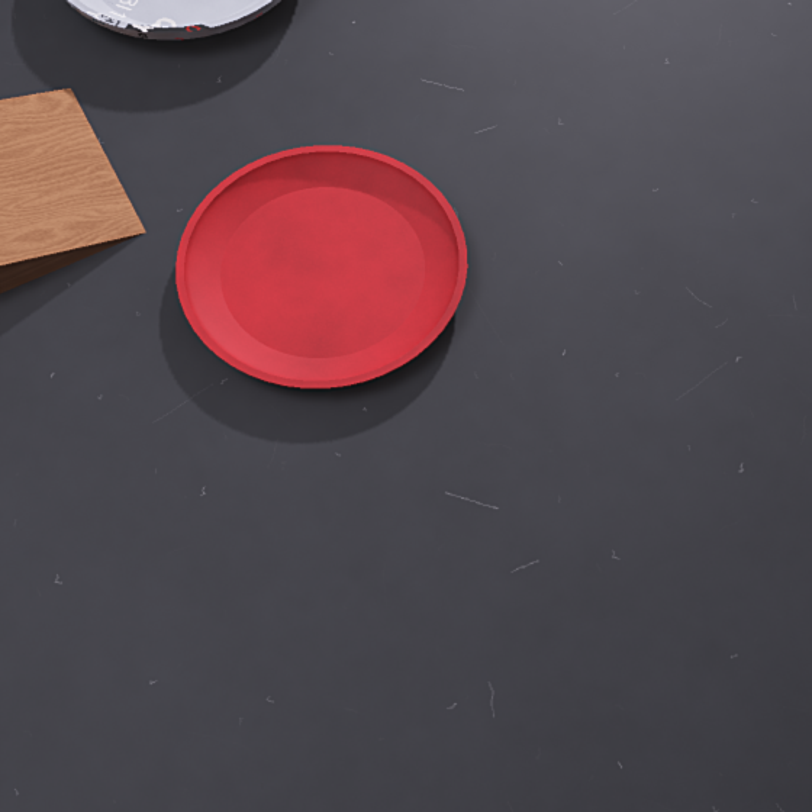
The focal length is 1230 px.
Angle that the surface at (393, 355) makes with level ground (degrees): 27
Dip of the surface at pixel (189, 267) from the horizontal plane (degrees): 32
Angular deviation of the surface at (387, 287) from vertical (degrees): 90
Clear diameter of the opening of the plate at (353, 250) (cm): 13.8
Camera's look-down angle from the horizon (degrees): 62
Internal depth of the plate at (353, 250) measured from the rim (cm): 0.8
